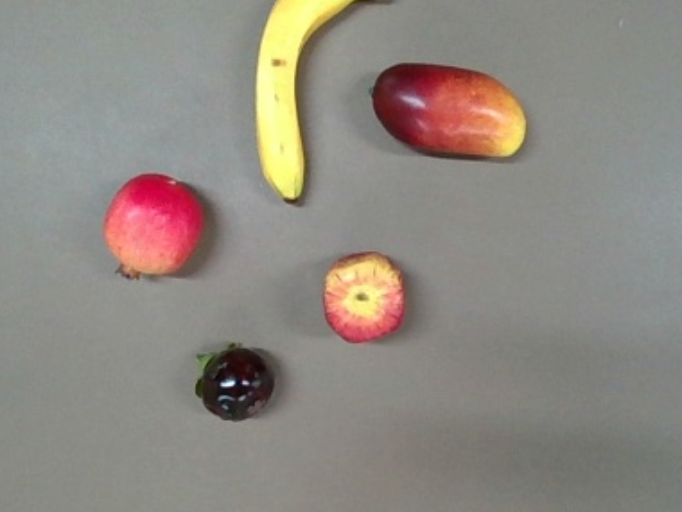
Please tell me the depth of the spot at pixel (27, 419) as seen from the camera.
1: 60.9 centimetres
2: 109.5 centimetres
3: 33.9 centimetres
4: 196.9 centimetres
1
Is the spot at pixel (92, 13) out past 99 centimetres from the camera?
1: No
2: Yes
1
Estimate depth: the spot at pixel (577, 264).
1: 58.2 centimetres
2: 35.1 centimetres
1
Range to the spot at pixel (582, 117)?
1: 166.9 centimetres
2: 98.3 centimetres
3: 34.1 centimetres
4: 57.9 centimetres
4
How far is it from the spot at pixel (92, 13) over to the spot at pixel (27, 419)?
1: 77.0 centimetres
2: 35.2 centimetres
2
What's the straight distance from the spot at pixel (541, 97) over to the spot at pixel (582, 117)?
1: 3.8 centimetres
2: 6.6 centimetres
1
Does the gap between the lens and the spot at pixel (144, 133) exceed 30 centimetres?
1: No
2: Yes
2
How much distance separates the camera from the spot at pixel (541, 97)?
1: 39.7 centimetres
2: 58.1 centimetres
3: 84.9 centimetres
2
